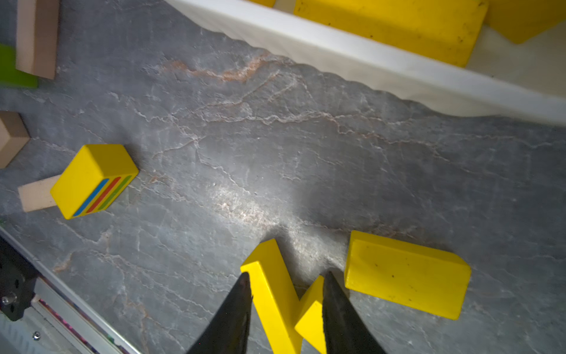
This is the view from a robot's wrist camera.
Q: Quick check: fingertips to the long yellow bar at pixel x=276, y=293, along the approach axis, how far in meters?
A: Roughly 0.014 metres.
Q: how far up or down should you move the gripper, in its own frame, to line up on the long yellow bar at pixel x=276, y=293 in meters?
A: You need 0.027 metres down.
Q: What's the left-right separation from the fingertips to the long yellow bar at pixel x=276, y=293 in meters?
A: 0.005 metres to the left or so.
